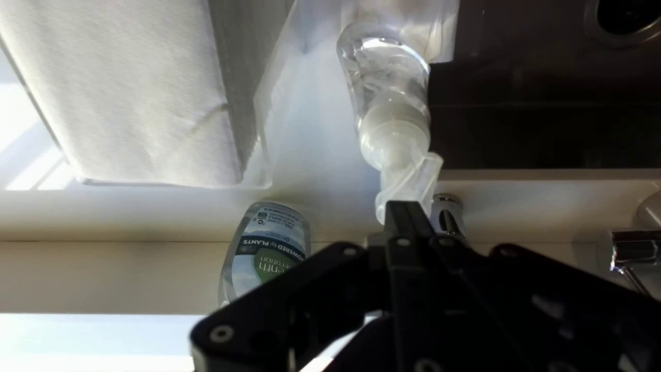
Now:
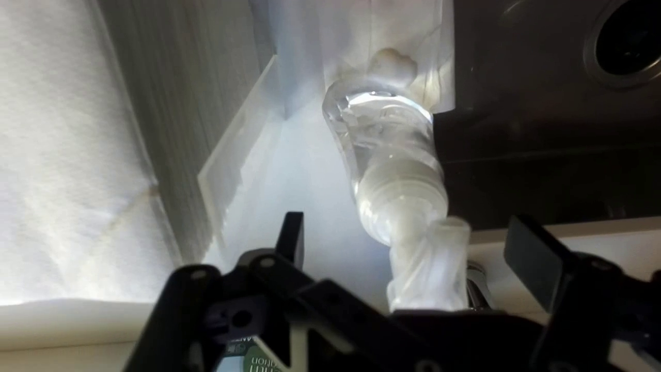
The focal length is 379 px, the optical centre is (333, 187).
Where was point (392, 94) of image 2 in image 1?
[399, 42]
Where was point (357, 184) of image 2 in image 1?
[361, 119]
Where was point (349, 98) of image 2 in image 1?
[363, 40]
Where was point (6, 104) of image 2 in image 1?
[133, 39]
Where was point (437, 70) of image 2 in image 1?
[441, 23]
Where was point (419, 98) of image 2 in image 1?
[421, 49]
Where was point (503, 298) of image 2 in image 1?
[474, 229]
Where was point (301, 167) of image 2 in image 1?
[313, 99]
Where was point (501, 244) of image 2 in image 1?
[479, 182]
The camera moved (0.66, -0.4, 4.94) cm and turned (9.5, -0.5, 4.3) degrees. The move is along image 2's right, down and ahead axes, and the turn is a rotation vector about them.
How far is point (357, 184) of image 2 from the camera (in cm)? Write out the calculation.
Same point in image 1: (361, 119)
Lens distortion: small
Corrected for the turn = (361, 119) rotated by (-9.5, 0.5, -4.3) degrees = (361, 180)
Disparity in x = 361 - 357 = 4 px, too small to triangulate
Depth by eye ~ 19.1 cm
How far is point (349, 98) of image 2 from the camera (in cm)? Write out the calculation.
Same point in image 1: (363, 40)
Lens distortion: small
Corrected for the turn = (363, 40) rotated by (-9.5, 0.5, -4.3) degrees = (357, 107)
Disparity in y = 107 - 98 = 9 px, too small to triangulate
Depth by eye ~ 26.4 cm
